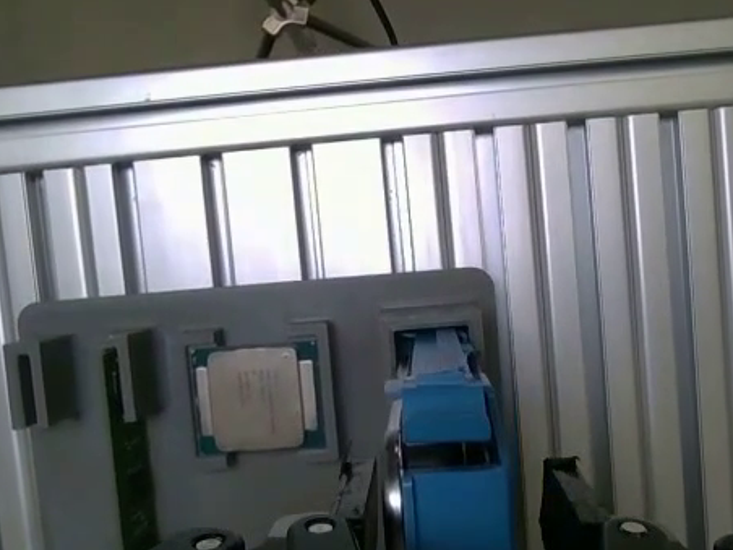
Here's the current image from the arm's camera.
The actual distance between the point at (355, 335) and the point at (698, 109) is close to eighteen centimetres.
The point at (698, 109) is at a depth of twenty-seven centimetres.
The distance between the lens and the point at (355, 335) is twenty-seven centimetres.
The z-distance from the camera to the point at (582, 93) is twenty-seven centimetres.
The point at (469, 459) and the point at (47, 479) differ in depth, and the closer of them is the point at (469, 459).
The straight-line distance between the point at (47, 479) and the point at (582, 93) is twenty-eight centimetres.
From where the picture was taken, the point at (263, 106) is about twenty-eight centimetres away.
Along the camera's viewing axis, the point at (162, 258) is twenty-eight centimetres out.
